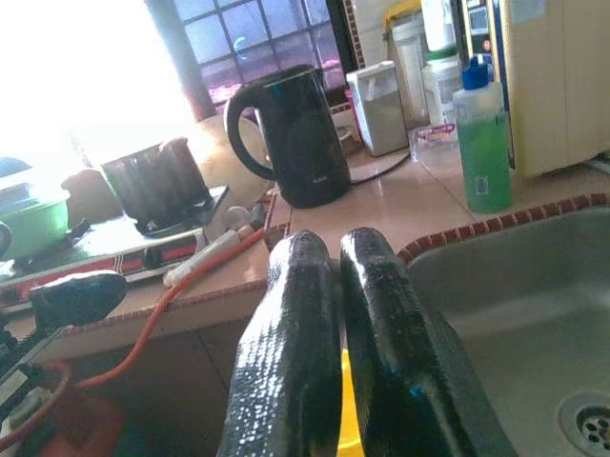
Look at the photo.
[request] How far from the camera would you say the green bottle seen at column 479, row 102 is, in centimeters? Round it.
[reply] I'd say 47 cm.
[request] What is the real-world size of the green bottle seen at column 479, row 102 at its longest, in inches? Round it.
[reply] About 8 in, I think.
